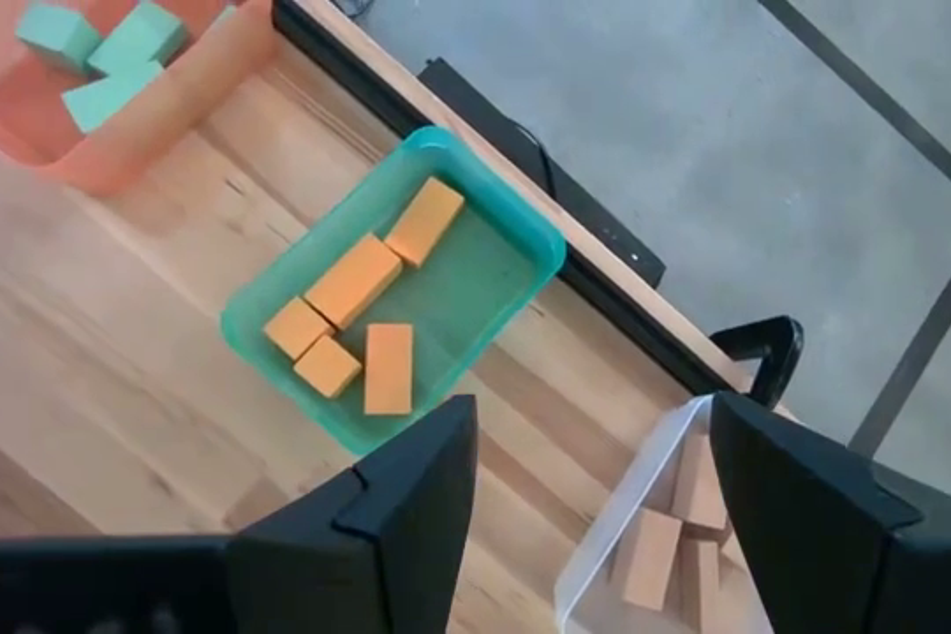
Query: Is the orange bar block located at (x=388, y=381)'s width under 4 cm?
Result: Yes
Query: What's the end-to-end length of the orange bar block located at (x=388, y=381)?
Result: 6.1 cm
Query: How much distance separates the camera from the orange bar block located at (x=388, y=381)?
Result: 38.7 cm
